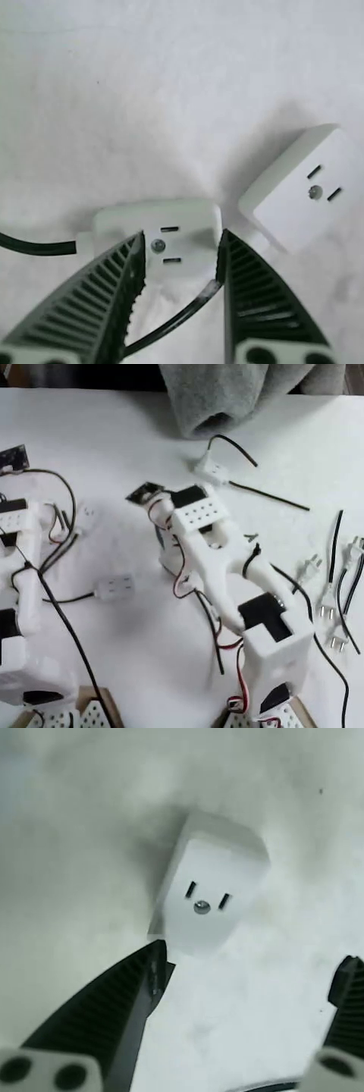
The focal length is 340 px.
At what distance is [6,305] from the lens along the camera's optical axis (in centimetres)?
14.0

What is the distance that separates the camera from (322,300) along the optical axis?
15.7cm

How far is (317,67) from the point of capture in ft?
0.464

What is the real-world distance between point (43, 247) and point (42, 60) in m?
0.072

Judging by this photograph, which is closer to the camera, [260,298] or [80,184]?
[260,298]

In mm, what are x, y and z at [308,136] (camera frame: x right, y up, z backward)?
(49, 18, -137)

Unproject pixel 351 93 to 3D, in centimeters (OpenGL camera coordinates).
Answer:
(6.8, 3.6, -14.5)

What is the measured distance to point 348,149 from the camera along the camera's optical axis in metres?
0.129

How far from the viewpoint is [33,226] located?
136mm

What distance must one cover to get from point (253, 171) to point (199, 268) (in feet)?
0.152

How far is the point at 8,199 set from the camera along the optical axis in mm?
133

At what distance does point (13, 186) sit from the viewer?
133 mm

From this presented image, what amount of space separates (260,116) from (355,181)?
0.139ft

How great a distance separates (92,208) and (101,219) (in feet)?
0.050

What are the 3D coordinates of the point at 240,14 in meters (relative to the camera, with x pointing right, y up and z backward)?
(0.023, 0.065, -0.135)

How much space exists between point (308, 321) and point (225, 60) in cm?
9.8

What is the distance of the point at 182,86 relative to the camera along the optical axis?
0.136 m

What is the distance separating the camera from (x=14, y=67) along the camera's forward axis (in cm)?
12.7

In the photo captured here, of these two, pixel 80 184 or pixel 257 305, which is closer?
pixel 257 305

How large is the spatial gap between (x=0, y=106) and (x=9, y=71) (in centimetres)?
1.4
